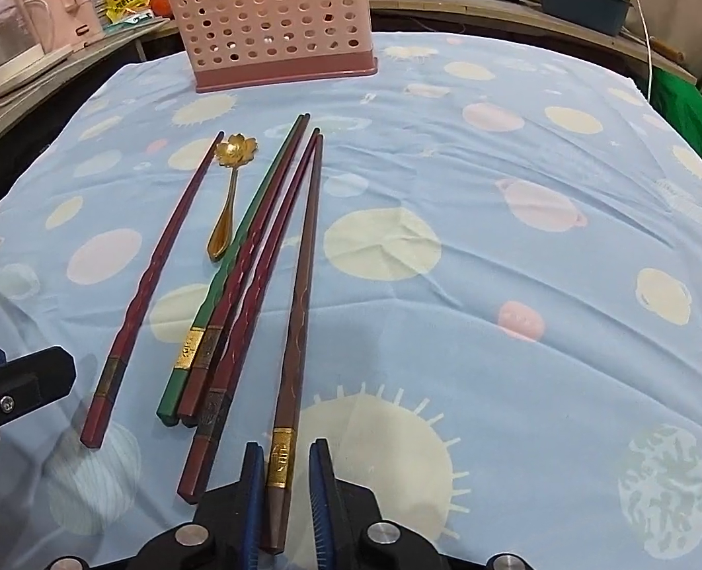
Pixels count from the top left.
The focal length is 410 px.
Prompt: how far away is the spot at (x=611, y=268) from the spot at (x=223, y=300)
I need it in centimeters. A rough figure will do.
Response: Approximately 18 cm

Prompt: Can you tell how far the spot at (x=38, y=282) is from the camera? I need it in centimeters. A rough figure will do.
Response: Approximately 19 cm

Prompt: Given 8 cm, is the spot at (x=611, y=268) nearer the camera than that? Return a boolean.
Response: False

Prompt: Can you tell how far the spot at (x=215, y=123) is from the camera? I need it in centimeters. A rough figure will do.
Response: Approximately 30 cm

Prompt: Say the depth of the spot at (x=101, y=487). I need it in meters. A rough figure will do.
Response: Approximately 0.11 m

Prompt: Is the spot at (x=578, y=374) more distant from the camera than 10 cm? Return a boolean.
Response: True

